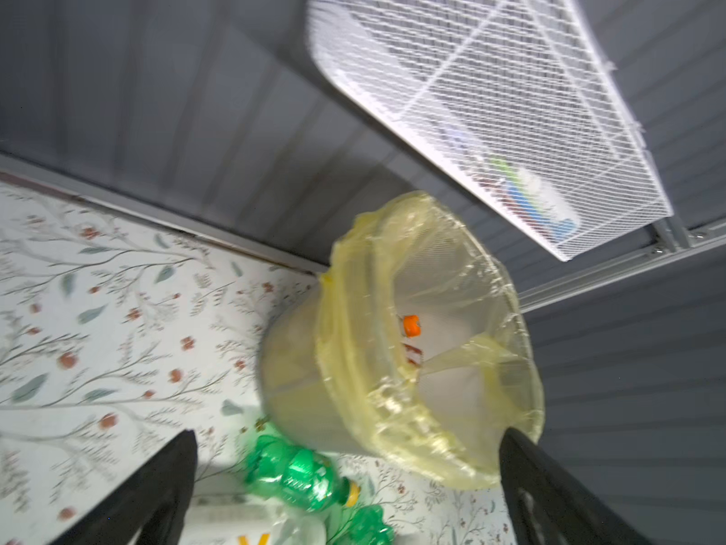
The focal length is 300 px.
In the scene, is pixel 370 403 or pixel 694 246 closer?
pixel 370 403

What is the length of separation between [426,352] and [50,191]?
53.3 cm

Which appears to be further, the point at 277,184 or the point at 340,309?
the point at 277,184

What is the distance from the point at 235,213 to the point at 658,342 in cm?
82.0

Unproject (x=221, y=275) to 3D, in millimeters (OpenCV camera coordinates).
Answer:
(-216, 5, 454)

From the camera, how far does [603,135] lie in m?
0.36

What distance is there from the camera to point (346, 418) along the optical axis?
242 mm

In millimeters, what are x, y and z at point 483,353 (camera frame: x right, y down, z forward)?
(158, 100, 414)

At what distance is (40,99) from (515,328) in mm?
593

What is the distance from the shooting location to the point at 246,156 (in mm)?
389

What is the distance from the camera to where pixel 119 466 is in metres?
0.30

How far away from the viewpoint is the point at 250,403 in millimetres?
415

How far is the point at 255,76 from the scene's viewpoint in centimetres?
30.5

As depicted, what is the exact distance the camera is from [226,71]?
11.72 inches

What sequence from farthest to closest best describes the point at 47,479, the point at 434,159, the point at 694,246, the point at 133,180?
the point at 694,246 → the point at 133,180 → the point at 47,479 → the point at 434,159

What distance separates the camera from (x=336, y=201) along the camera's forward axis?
1.553 feet

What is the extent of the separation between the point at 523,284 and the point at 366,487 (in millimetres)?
566
